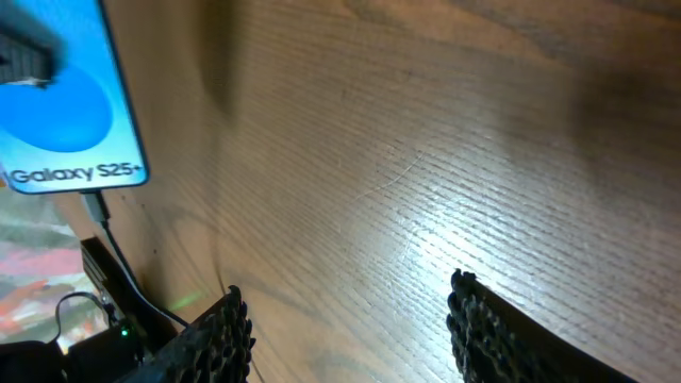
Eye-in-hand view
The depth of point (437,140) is 6.1 in.
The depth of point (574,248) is 5.1 in.
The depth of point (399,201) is 6.8 in.
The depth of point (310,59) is 7.5 in.
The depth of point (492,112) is 5.4 in.
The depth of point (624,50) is 4.3 in.
